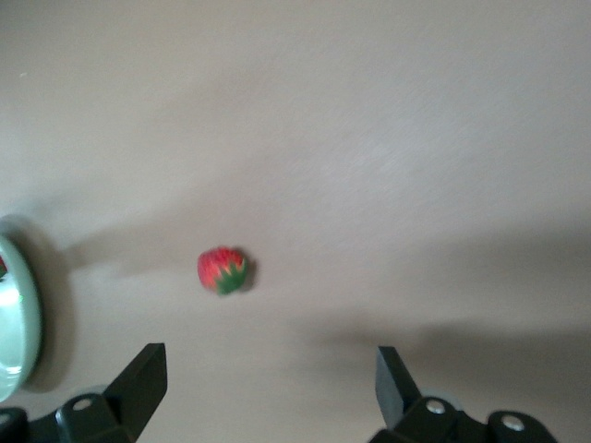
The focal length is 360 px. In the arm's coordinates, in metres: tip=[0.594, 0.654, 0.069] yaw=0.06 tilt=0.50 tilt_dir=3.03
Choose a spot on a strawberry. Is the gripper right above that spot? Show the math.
Strawberry: at (223, 268)
Going straight down, the gripper lands at: (335, 311)
Error right in the picture ~ -0.078 m
Error up in the picture ~ 0.025 m
Picture right, in the arm's axes = (cos(yaw), sin(yaw)) = (cos(0.06), sin(0.06)) = (0.998, 0.060)
Picture up, in the arm's axes = (-sin(yaw), cos(yaw)) = (-0.060, 0.998)
Move = error right * picture right + error up * picture up = -0.078 * (0.998, 0.060) + 0.025 * (-0.060, 0.998) = (-0.079, 0.020) m
Target = tip + move = (0.594, 0.654) + (-0.079, 0.020) = (0.515, 0.674) m
Distance to move = sqrt((-0.079)**2 + 0.020**2) = 0.081 m
Lined up (within 0.02 m)? 0.081 >= 0.02, so no
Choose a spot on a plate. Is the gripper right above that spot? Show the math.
Plate: at (19, 297)
Going straight down, the gripper lands at: (335, 311)
Error right in the picture ~ -0.315 m
Error up in the picture ~ -0.016 m, ignoring height (the point only appears above the landing spot because of the viewpoint)
Picture right, in the arm's axes = (cos(yaw), sin(yaw)) = (cos(0.06), sin(0.06)) = (0.998, 0.060)
Picture up, in the arm's axes = (-sin(yaw), cos(yaw)) = (-0.060, 0.998)
Move = error right * picture right + error up * picture up = -0.315 * (0.998, 0.060) + (-0.016) * (-0.060, 0.998) = (-0.313, -0.035) m
Target = tip + move = (0.594, 0.654) + (-0.313, -0.035) = (0.281, 0.619) m
Distance to move = sqrt((-0.313)**2 + (-0.035)**2) = 0.315 m
Lined up (within 0.02 m)? 0.315 >= 0.02, so no
